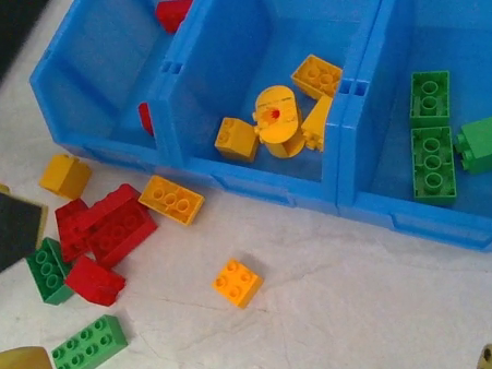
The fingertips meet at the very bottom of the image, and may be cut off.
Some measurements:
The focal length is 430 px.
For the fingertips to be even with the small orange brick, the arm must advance 0.235 metres.
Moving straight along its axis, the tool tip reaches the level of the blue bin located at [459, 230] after 0.197 metres.
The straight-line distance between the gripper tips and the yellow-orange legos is 0.368 metres.
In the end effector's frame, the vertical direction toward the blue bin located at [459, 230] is down.
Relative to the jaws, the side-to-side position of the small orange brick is 0.018 metres left.
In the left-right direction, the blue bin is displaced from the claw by 0.142 metres right.
